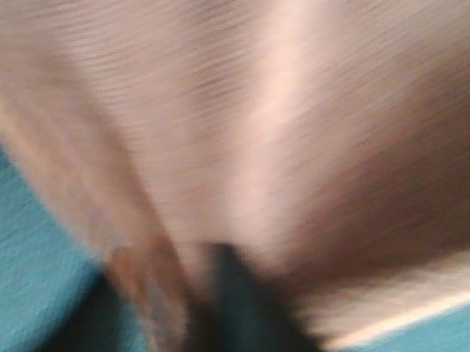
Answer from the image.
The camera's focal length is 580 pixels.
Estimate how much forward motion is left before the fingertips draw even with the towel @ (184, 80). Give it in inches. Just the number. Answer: 0.4
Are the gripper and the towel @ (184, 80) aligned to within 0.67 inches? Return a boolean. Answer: false
